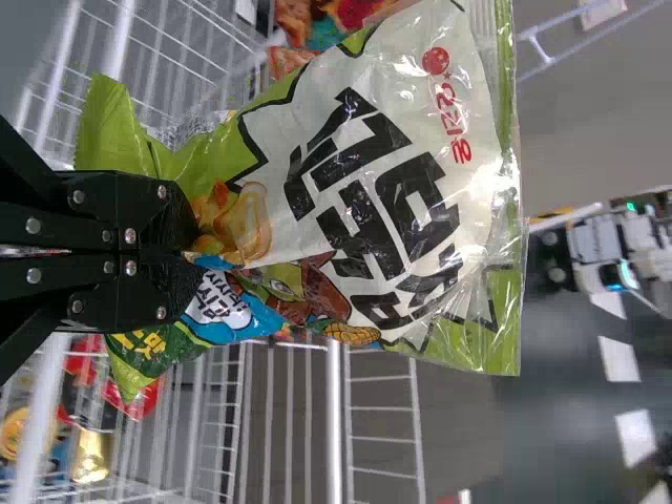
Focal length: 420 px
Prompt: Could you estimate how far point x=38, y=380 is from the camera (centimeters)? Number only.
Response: 25.0

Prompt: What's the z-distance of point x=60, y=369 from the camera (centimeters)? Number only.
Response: 26.2

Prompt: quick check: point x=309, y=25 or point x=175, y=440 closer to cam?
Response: point x=309, y=25

